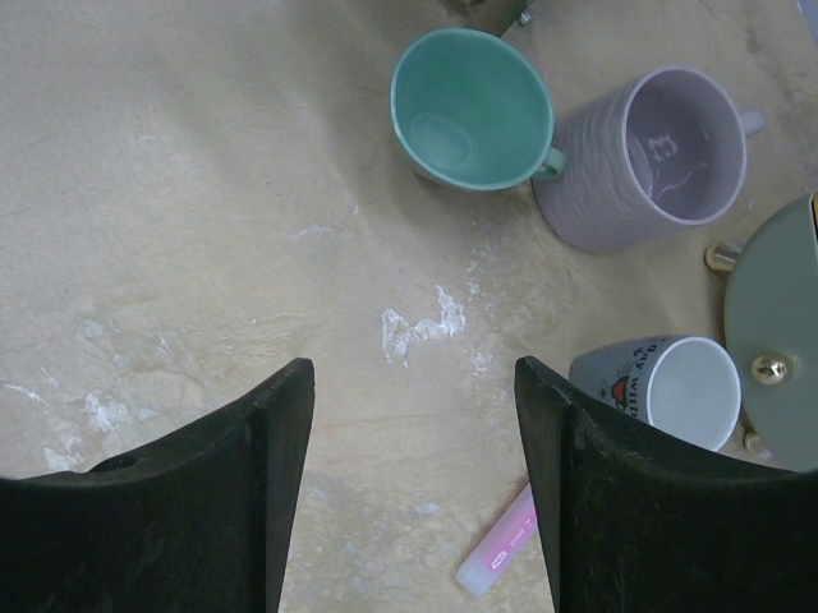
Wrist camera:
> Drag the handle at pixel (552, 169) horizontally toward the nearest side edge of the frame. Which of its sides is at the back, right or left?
left
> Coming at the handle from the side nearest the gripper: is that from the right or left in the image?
left
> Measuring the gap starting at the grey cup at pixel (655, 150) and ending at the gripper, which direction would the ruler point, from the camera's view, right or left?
left
